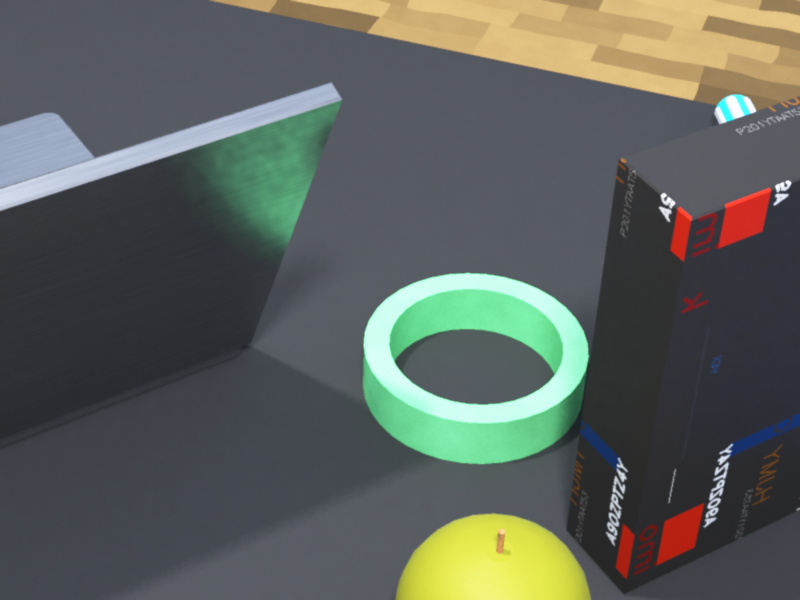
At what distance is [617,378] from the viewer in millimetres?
629

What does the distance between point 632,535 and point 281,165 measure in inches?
7.59

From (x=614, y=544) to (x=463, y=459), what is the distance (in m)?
0.086

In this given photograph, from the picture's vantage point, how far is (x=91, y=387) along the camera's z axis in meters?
0.724

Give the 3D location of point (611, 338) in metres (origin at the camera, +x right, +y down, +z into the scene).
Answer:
(0.076, 0.014, 0.624)

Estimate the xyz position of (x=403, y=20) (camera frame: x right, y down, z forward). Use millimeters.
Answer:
(5, -402, 2482)

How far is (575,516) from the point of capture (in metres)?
0.692

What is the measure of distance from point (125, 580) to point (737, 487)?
0.242 meters

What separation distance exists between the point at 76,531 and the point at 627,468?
222 millimetres

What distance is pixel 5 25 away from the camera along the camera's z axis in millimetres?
984

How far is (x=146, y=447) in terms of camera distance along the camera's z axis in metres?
0.731

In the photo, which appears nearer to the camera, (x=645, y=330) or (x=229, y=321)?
(x=645, y=330)

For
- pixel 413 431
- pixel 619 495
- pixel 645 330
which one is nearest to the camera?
pixel 645 330

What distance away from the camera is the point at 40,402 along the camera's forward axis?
0.710 m

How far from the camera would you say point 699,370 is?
613 millimetres

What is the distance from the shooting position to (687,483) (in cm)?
65.4

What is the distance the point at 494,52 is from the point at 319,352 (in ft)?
5.557

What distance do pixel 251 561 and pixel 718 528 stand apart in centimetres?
18.6

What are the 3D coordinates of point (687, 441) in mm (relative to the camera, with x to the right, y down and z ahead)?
(106, 52, 636)

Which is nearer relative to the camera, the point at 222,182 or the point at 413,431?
the point at 222,182

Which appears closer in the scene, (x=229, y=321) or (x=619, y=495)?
(x=619, y=495)

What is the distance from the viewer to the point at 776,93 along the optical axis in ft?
7.771

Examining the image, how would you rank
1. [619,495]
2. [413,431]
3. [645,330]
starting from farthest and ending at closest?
1. [413,431]
2. [619,495]
3. [645,330]
